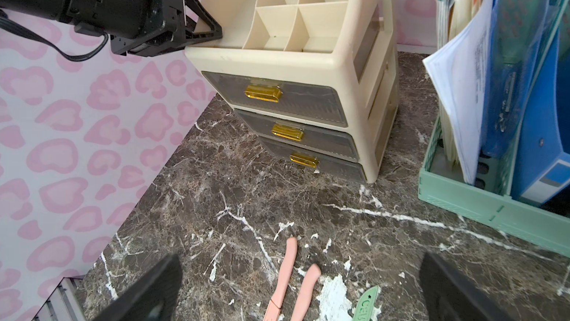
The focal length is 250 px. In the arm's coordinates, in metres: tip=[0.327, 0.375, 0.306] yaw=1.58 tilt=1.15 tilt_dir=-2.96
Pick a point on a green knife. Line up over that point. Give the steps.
Green knife: pixel (366, 301)
Spot straight below the gripper: (382, 314)
Error right in the picture ≈ -0.018 m
Error up in the picture ≈ 0.013 m
Picture right, in the arm's axes = (cos(yaw), sin(yaw)) = (cos(1.58), sin(1.58)) = (-0.009, 1.000)
Picture up, in the arm's axes = (-sin(yaw), cos(yaw)) = (-1.000, -0.009)
Move = error right × picture right + error up × picture up = -0.018 × (-0.009, 1.000) + 0.013 × (-1.000, -0.009) = (-0.013, -0.018) m
New position = tip + move = (0.327, 0.375) + (-0.013, -0.018) = (0.314, 0.357) m
Distance to move = √((-0.013)² + (-0.018)²) = 0.022 m
Lined up to begin with (within 0.02 m)? 0.022 ≥ 0.02, so no
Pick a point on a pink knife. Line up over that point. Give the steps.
Pink knife: pixel (269, 319)
Spot straight below the gripper: (382, 314)
Error right in the picture ≈ -0.155 m
Error up in the picture ≈ -0.006 m
Picture right, in the arm's axes = (cos(yaw), sin(yaw)) = (cos(1.58), sin(1.58)) = (-0.009, 1.000)
Picture up, in the arm's axes = (-sin(yaw), cos(yaw)) = (-1.000, -0.009)
Move = error right × picture right + error up × picture up = -0.155 × (-0.009, 1.000) + (-0.006) × (-1.000, -0.009) = (0.007, -0.155) m
New position = tip + move = (0.327, 0.375) + (0.007, -0.155) = (0.334, 0.220) m
Distance to move = √(0.007² + (-0.155)²) = 0.155 m
Lined up to begin with (within 0.02 m)? 0.155 ≥ 0.02, so no
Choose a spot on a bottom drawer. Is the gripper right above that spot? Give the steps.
Bottom drawer: pixel (347, 170)
Spot straight below the gripper: (382, 314)
Error right in the picture ≈ -0.015 m
Error up in the picture ≈ 0.166 m
Picture right, in the arm's axes = (cos(yaw), sin(yaw)) = (cos(1.58), sin(1.58)) = (-0.009, 1.000)
Picture up, in the arm's axes = (-sin(yaw), cos(yaw)) = (-1.000, -0.009)
Move = error right × picture right + error up × picture up = -0.015 × (-0.009, 1.000) + 0.166 × (-1.000, -0.009) = (-0.166, -0.016) m
New position = tip + move = (0.327, 0.375) + (-0.166, -0.016) = (0.161, 0.359) m
Distance to move = √((-0.166)² + (-0.016)²) = 0.167 m
Lined up (within 0.02 m)? 0.167 ≥ 0.02, so no
